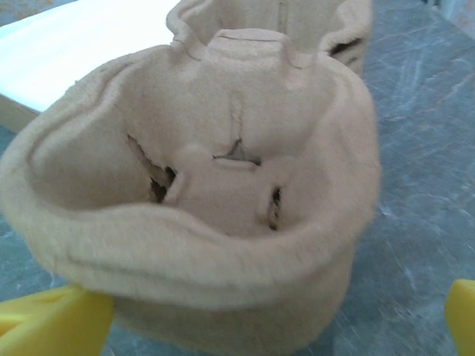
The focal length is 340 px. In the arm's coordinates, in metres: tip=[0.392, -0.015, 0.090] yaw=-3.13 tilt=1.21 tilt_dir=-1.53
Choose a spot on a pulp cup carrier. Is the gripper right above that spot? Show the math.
Pulp cup carrier: at (215, 182)
Where the gripper would land: (278, 295)
Offset right in the image ≈ -0.028 m
Offset up in the image ≈ 0.055 m
Image right, in the arm's axes = (cos(yaw), sin(yaw)) = (cos(-3.13), sin(-3.13)) = (-1.000, -0.012)
Image up, in the arm's axes = (-sin(yaw), cos(yaw)) = (0.012, -1.000)
Move = offset right × image right + offset up × image up = -0.028 × (-1.000, -0.012) + 0.055 × (0.012, -1.000) = (0.029, -0.055) m
New position = tip + move = (0.392, -0.015) + (0.029, -0.055) = (0.421, -0.070) m
Distance to move = √(0.029² + (-0.055)²) = 0.062 m
Lined up (within 0.02 m)? 0.062 ≥ 0.02, so no
